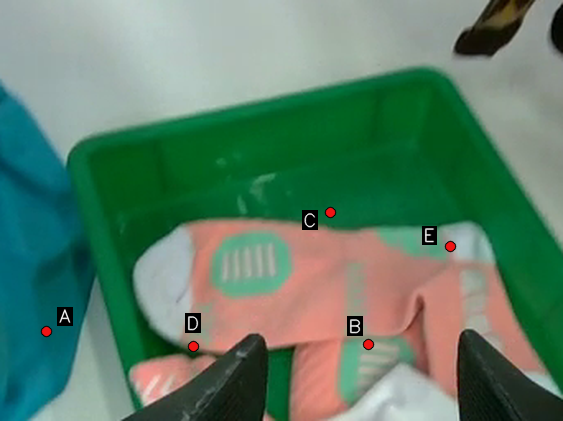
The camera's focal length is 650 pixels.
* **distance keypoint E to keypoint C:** 87 millimetres.
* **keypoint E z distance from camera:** 391 millimetres.
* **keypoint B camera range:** 359 millimetres.
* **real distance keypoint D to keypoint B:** 96 millimetres.
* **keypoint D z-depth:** 355 millimetres.
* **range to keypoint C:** 437 millimetres.
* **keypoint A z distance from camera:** 380 millimetres.
